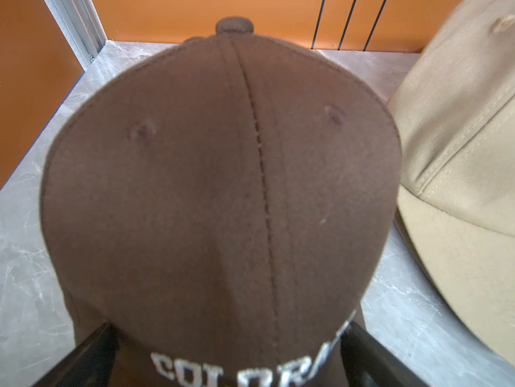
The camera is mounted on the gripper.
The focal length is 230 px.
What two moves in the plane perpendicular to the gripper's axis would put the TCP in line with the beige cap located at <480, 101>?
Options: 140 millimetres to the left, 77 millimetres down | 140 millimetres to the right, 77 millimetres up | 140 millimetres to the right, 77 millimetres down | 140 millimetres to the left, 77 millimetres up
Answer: 140 millimetres to the right, 77 millimetres up
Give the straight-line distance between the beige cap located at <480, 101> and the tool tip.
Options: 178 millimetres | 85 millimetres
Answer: 178 millimetres
